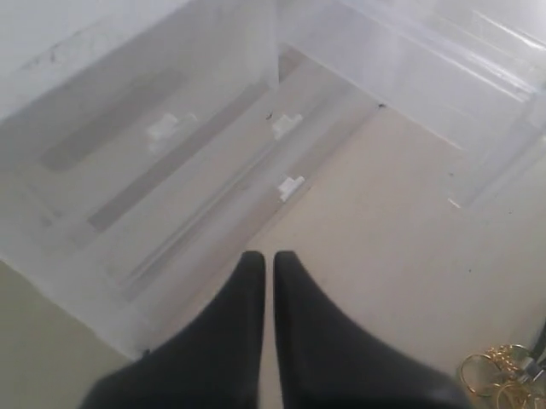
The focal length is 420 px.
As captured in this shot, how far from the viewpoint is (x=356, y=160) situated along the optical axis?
417mm

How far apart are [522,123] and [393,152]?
0.139 metres

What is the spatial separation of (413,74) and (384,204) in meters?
0.183

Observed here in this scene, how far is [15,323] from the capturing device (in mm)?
341

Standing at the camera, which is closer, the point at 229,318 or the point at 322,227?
the point at 229,318

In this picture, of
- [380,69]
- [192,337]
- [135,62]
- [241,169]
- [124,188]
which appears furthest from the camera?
[380,69]

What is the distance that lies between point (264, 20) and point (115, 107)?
0.311ft

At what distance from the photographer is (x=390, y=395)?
0.157 ft

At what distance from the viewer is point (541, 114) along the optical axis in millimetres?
439

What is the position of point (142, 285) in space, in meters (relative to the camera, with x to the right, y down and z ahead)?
(-0.087, 0.068, 0.285)

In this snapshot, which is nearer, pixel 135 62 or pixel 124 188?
pixel 135 62

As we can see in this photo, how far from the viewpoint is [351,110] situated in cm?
39.9

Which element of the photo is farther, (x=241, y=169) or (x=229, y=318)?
(x=241, y=169)

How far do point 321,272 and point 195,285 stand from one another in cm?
10.5

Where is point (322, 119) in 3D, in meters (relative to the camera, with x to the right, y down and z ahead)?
(0.043, -0.056, 0.358)

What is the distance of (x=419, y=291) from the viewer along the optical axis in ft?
1.113

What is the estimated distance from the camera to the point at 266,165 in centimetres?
32.6

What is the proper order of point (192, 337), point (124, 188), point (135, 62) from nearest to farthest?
point (192, 337) → point (135, 62) → point (124, 188)

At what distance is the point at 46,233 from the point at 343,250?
23.8 centimetres

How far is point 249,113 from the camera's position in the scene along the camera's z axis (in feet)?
0.881

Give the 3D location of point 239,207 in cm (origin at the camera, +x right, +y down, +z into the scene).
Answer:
(-2.5, 1.7, 32.8)

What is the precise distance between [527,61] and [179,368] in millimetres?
549

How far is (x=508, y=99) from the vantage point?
0.453 meters
